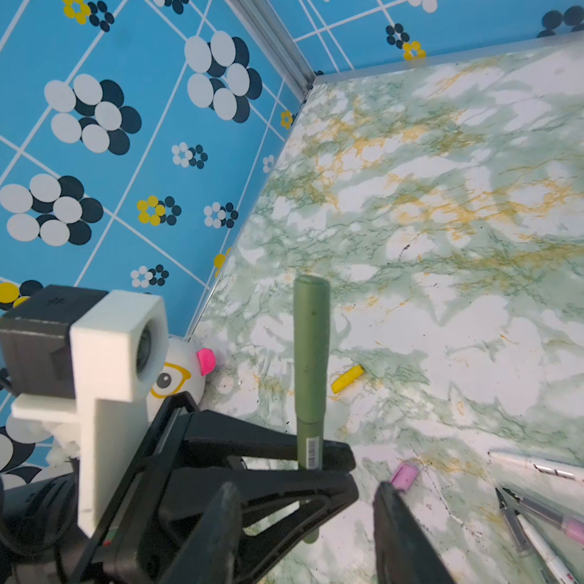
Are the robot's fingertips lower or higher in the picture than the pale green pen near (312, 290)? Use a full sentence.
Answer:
In the picture, the robot's fingertips appear lower than the pale green pen near (312, 290).
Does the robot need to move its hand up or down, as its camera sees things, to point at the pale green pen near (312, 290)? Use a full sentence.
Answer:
In the camera picture, the jaws need to travel toward the pale green pen near (312, 290) by going up.
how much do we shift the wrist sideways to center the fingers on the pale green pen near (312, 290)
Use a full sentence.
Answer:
The horizontal offset in the image from the tool tip to the pale green pen near (312, 290) is 0.5 centimetres right.
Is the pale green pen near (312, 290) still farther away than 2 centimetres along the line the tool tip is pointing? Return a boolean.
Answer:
true
